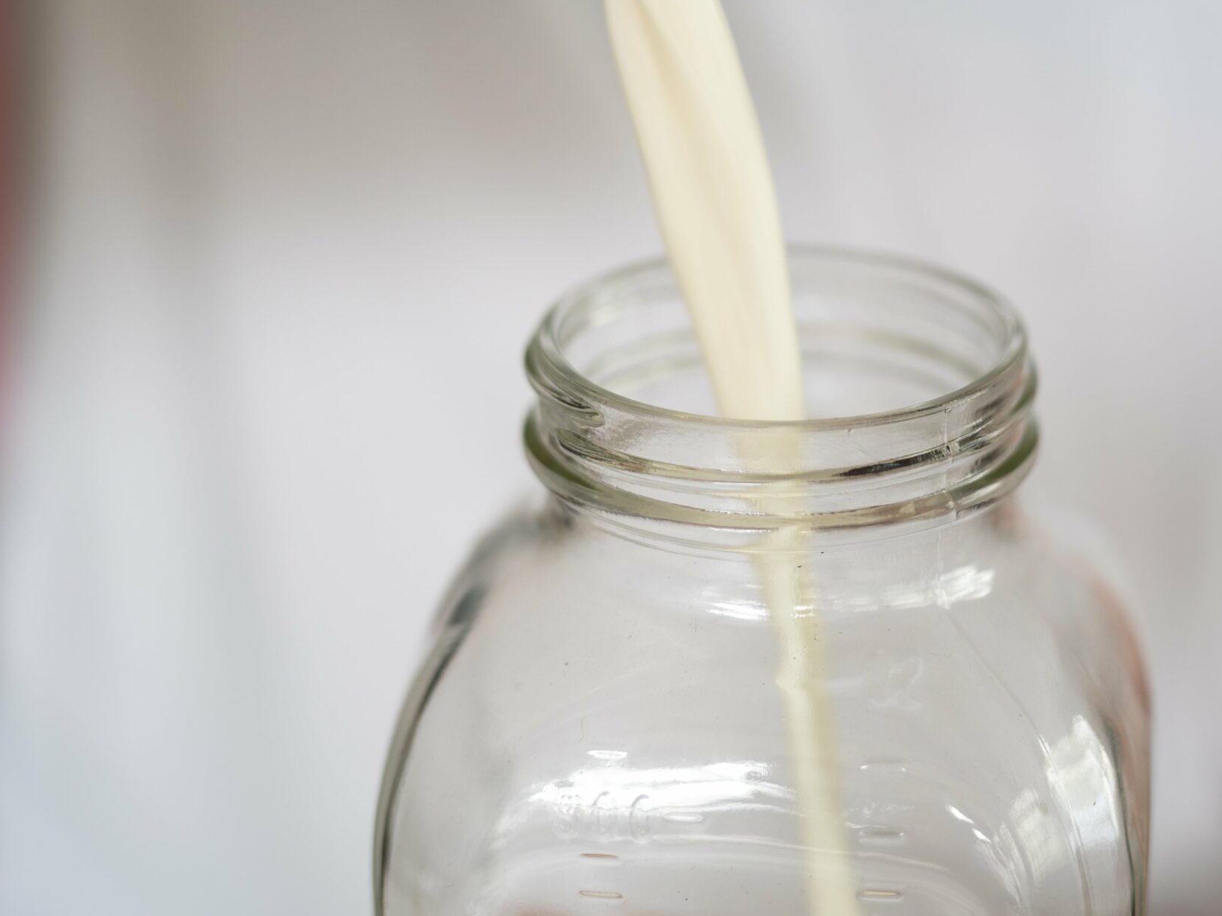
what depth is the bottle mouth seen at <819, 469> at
0.375 m

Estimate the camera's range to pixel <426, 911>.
0.387 m

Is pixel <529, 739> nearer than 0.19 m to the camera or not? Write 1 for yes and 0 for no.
0

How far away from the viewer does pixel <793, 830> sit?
0.371 m

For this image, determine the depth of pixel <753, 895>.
0.375 m

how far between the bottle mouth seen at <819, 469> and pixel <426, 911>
0.082 m

